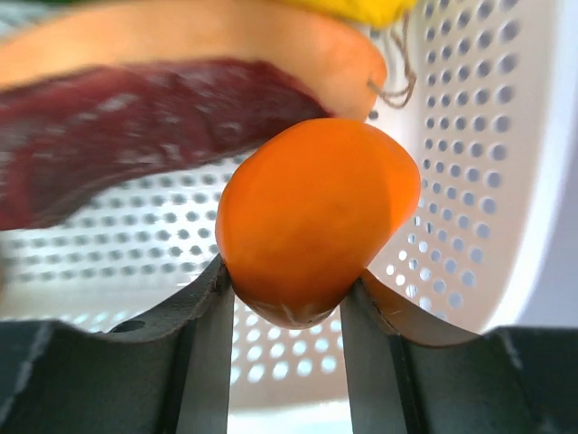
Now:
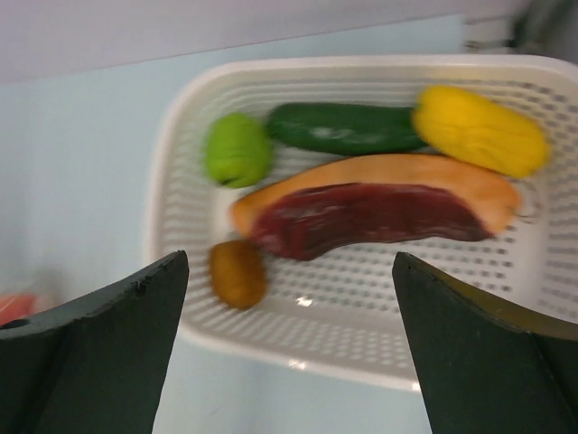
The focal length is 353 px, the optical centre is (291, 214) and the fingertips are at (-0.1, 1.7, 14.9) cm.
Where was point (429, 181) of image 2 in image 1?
[232, 47]
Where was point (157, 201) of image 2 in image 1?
out of view
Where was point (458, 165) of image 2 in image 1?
[279, 12]
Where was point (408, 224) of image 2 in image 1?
[212, 134]
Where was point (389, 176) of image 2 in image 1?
[156, 46]
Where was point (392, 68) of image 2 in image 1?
out of view
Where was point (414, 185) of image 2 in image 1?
[206, 60]
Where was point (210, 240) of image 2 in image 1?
out of view
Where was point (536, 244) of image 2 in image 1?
[409, 137]
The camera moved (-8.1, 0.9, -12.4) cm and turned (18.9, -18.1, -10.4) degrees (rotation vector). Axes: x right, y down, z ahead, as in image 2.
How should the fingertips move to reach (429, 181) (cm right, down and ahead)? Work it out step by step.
In image 1: (232, 47)
Lens distortion: small
Without the rotation = (232, 47) rotated by (-18.9, 18.1, 10.4) degrees = (364, 176)
Disparity in x = 364 − 429 = -65 px
Pixels from centre = 364 − 291 = 73 px
Depth = (focal length × move right − pixels from centre × move ahead) ÷ disparity = (353 × (-8.1) − 73 × (-12.4)) ÷ (-65) = (-2859.3 − (-905.2)) ÷ (-65) = -1954.1 ÷ (-65) = 30.1 cm
Right of the camera = (x − centre x) × depth ÷ focal length = (429 − 291) × 30.1 ÷ 353 = 11.8 cm
Down from the camera = (y − centre y) × depth ÷ focal length = (181 − 214) × 30.1 ÷ 353 = -2.8 cm
From the fingertips = (right, down, depth) − fingertips = (11.8, -2.8, 30.1) − (-0.1, 1.7, 14.9) = (11.9, -4.5, 15.2) cm
If I closed now, would that point be between the fingertips? no
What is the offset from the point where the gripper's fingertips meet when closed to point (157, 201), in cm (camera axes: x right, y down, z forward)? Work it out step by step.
In image 1: out of view, so can't triangulate
Depth by eye ≈ 30.2 cm
Right of the camera = (x − centre x) × depth ÷ focal length = (157 − 291) × 30.2 ÷ 353 = -11.5 cm
Down from the camera = (y − centre y) × depth ÷ focal length = (201 − 214) × 30.2 ÷ 353 = -1.1 cm
From the fingertips = (right, down, depth) − fingertips = (-11.5, -1.1, 30.2) − (-0.1, 1.7, 14.9) = (-11.4, -2.8, 15.3) cm
If I closed now, would that point be between the fingertips? no
